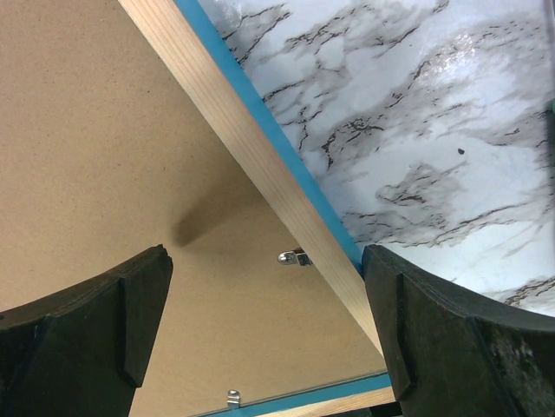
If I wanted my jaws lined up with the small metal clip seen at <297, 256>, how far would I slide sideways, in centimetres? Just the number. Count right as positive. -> 1.5
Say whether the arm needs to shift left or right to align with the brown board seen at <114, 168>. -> left
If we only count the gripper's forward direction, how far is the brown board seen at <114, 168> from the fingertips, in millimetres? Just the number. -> 29
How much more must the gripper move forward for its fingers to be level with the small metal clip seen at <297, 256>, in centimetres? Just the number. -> 0.6
